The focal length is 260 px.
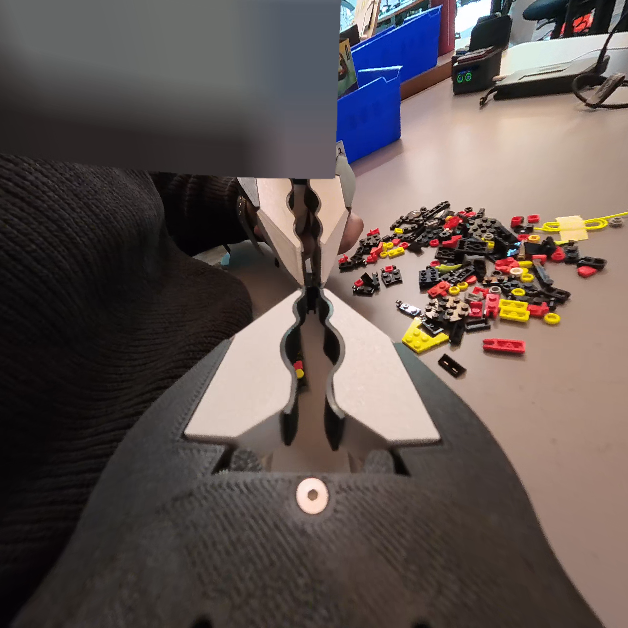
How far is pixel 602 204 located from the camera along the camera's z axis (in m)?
0.228

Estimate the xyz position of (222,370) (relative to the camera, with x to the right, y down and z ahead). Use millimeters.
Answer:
(-28, 18, 82)

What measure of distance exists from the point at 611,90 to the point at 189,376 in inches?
21.31

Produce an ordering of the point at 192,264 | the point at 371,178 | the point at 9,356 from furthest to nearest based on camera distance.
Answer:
1. the point at 371,178
2. the point at 192,264
3. the point at 9,356

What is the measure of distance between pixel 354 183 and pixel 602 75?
0.493 metres

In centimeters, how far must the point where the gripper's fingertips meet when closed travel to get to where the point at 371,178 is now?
36.4

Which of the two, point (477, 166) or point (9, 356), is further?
point (477, 166)

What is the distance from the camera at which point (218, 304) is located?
23.5 centimetres

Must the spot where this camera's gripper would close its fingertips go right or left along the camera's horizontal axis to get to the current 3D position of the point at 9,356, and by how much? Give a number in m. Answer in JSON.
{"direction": "left", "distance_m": 0.136}

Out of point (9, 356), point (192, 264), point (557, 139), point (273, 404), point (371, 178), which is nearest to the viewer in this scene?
point (273, 404)

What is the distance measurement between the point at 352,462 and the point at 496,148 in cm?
43.3

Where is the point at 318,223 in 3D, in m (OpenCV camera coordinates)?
(0.003, -0.061, 0.177)

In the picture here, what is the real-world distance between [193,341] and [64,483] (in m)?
0.093

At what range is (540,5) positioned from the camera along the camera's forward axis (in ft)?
6.105

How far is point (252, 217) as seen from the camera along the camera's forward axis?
0.296 meters

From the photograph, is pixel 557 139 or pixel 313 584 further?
pixel 557 139

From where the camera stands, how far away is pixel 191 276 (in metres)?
0.276

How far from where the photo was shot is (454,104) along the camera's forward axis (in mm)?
524

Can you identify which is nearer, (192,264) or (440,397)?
(440,397)

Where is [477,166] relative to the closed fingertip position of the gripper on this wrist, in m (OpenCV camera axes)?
(0.212, -0.177, 0.190)

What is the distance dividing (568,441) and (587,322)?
0.083 metres

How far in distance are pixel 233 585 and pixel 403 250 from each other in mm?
288

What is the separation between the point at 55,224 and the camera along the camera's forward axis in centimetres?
14.0

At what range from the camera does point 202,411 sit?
0.070m

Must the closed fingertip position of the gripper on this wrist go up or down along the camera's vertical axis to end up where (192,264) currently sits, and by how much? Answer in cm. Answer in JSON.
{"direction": "up", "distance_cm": 4.0}

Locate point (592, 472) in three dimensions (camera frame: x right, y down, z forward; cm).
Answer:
(13.2, 7.5, 12.5)

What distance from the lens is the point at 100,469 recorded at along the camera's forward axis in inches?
5.15
